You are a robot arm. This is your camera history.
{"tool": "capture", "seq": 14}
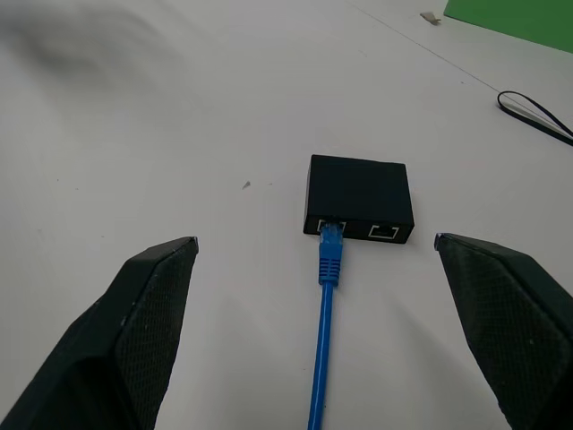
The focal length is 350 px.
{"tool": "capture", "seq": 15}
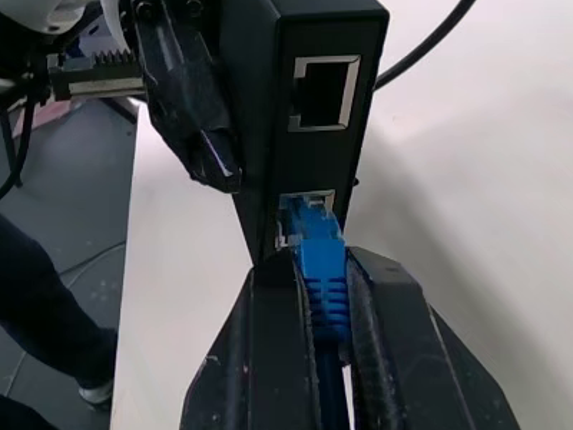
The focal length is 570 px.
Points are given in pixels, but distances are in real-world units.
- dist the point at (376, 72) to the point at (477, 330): 6 inches.
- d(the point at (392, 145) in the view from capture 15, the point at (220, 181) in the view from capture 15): 8 inches.
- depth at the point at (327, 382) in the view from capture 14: 6 inches.
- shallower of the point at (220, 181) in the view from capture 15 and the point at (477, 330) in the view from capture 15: The point at (220, 181) in the view from capture 15.
